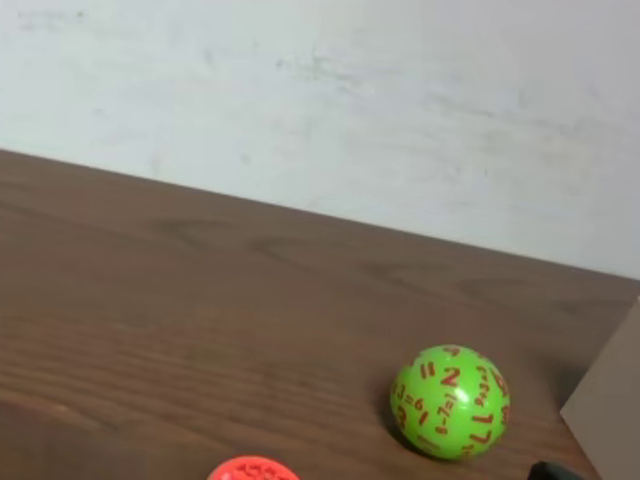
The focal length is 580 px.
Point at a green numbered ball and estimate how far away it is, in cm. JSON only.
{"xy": [451, 391], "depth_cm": 31.6}
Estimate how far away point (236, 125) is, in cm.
55.9
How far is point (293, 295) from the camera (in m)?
0.470
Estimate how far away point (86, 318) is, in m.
0.390
